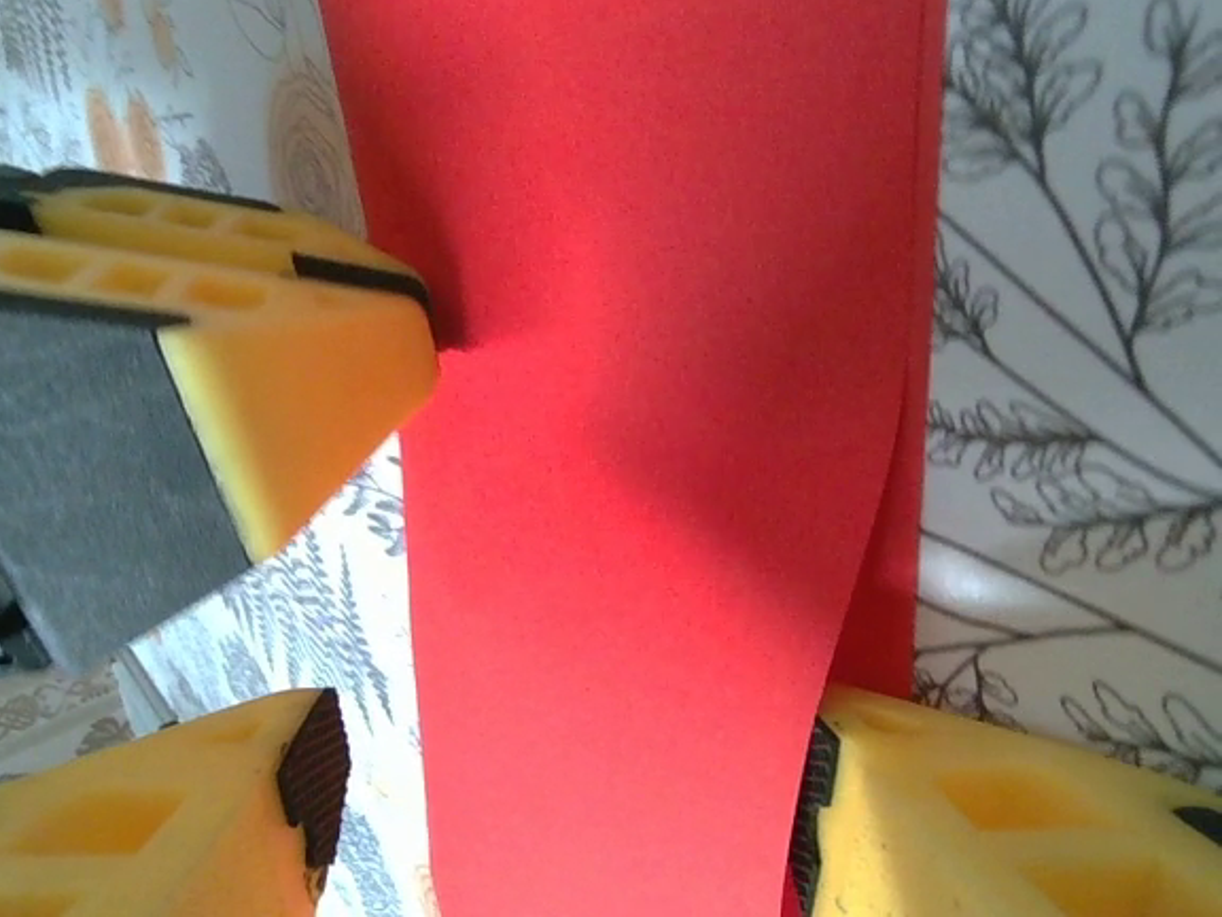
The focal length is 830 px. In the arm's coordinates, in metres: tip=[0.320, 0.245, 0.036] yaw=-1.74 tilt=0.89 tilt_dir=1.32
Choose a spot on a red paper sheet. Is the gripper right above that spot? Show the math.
Red paper sheet: pixel (643, 130)
Going straight down, the gripper lands at: (701, 636)
Offset right in the picture ≈ -0.012 m
Offset up in the picture ≈ 0.062 m
Picture right, in the arm's axes = (cos(yaw), sin(yaw)) = (cos(-1.74), sin(-1.74)) = (-0.168, -0.986)
Picture up, in the arm's axes = (-sin(yaw), cos(yaw)) = (0.986, -0.168)
Move = offset right × picture right + offset up × picture up = -0.012 × (-0.168, -0.986) + 0.062 × (0.986, -0.168) = (0.063, 0.001) m
Target = tip + move = (0.320, 0.245) + (0.063, 0.001) = (0.383, 0.246) m
Length of the move = √(0.063² + 0.001²) = 0.063 m
Lined up (within 0.02 m)? 0.063 ≥ 0.02, so no
